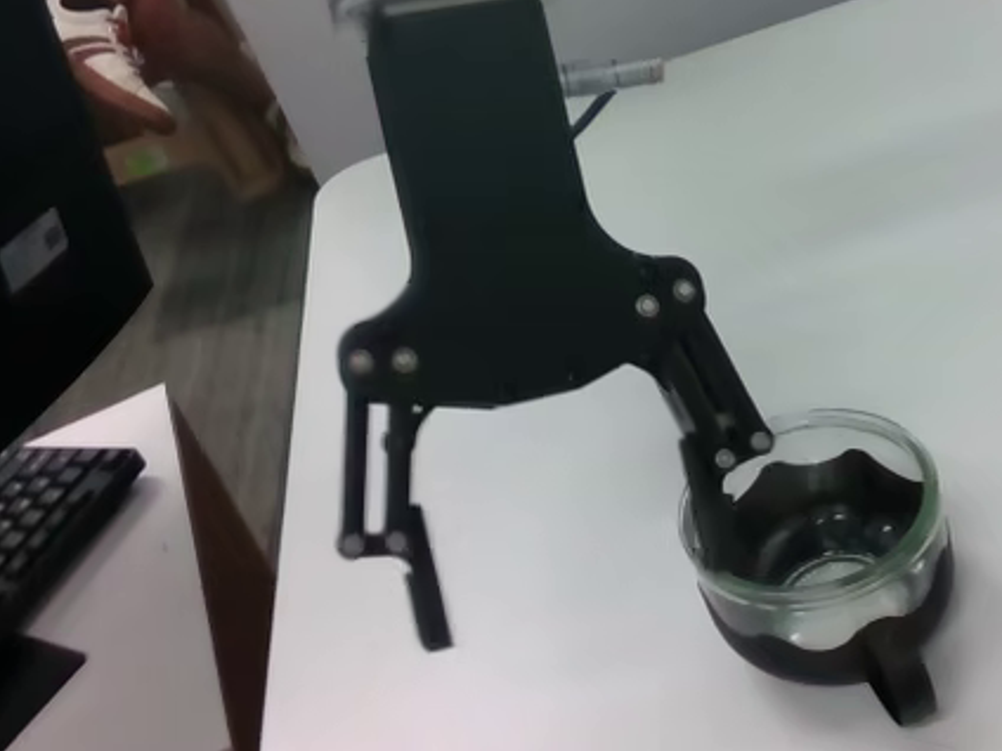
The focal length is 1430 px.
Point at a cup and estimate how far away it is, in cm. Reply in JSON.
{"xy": [833, 598], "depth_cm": 38.1}
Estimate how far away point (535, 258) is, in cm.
33.4
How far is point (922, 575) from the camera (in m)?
0.390
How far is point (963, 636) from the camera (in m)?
0.407
